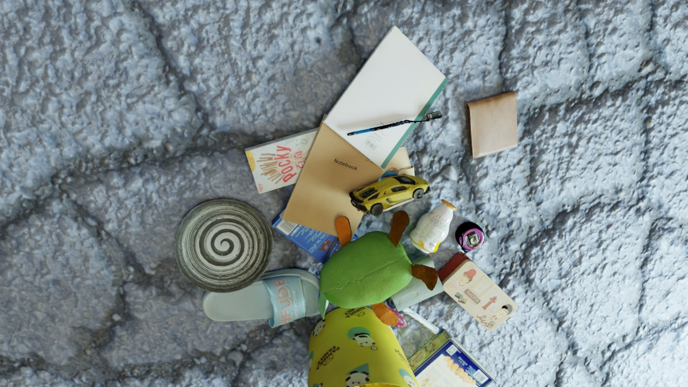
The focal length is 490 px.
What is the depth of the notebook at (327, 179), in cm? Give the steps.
Opposite edges: (326, 124), (285, 220)
Physical span parallel to the image plane ≈ 19.3 cm
Span in the image = √((326 − 285)² + (220 − 124)²) = 104 px
Depth = focal length × physical span / span in the image = 490 × 19.3 / 104 = 90.9 cm
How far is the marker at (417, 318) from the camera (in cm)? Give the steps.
Opposite edges: (403, 309), (439, 332)
Physical span parallel to the image plane ≈ 9.4 cm
Span in the image = √((439 − 403)² + (332 − 309)²) = 43 px
Depth = focal length × physical span / span in the image = 490 × 9.4 / 43 = 107.1 cm
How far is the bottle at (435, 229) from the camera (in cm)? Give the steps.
Opposite edges: (449, 202), (418, 249)
Physical span parallel to the image plane ≈ 11.1 cm
Span in the image = √((449 − 418)² + (249 − 202)²) = 56 px
Depth = focal length × physical span / span in the image = 490 × 11.1 / 56 = 97.1 cm
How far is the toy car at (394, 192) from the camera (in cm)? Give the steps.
Opposite edges: (355, 207), (424, 179)
Physical span parallel to the image plane ≈ 13.6 cm
Span in the image = √((424 − 355)² + (207 − 179)²) = 74 px
Depth = focal length × physical span / span in the image = 490 × 13.6 / 74 = 90.1 cm
